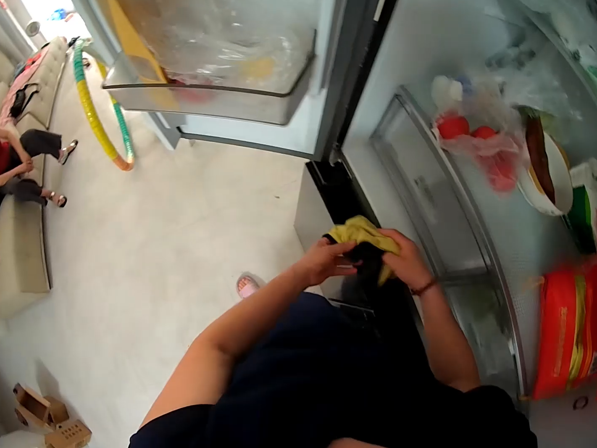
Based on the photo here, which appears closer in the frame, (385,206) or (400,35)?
(400,35)

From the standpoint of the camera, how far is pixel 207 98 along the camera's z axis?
0.271m

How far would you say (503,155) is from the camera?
0.294m

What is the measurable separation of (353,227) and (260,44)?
0.370m

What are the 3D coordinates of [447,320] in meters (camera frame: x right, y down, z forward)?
(0.256, 0.167, 0.371)

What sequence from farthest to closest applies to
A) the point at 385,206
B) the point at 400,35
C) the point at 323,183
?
1. the point at 323,183
2. the point at 385,206
3. the point at 400,35

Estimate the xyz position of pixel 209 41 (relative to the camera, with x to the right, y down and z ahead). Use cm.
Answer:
(-9.2, -19.0, 20.8)

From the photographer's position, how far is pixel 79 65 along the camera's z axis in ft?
2.092

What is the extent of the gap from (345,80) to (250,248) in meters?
1.194

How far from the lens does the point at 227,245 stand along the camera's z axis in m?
1.410

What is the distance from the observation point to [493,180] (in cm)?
32.5

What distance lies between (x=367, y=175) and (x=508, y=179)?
332 millimetres

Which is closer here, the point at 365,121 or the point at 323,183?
the point at 365,121

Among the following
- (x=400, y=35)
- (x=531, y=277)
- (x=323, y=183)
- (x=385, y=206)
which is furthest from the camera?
(x=323, y=183)

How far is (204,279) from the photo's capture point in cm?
135.6

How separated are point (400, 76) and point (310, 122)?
0.192 meters

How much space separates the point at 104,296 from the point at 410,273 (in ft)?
5.486

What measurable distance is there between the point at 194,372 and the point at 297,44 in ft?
1.235

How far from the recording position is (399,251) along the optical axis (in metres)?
0.451

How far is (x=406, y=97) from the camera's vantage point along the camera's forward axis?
391 mm

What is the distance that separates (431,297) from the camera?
1.286ft

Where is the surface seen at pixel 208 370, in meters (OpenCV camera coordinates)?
(-0.103, 0.171, 0.254)
